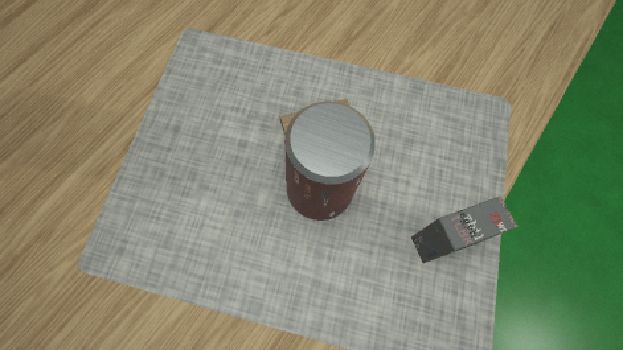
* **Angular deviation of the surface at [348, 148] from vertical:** 90°
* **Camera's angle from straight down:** 19°
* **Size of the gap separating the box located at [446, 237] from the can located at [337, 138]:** 2.6in
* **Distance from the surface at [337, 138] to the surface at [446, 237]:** 4.5in
